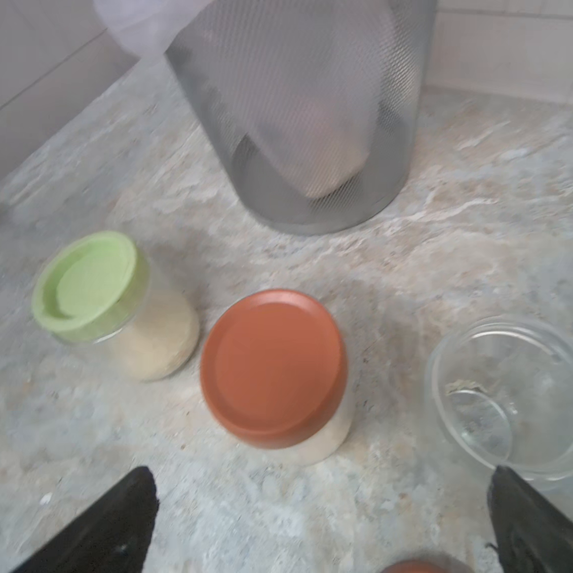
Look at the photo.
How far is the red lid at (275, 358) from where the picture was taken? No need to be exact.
about 188 mm
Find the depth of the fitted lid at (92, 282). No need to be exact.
about 248 mm
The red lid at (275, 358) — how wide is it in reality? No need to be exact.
about 80 mm
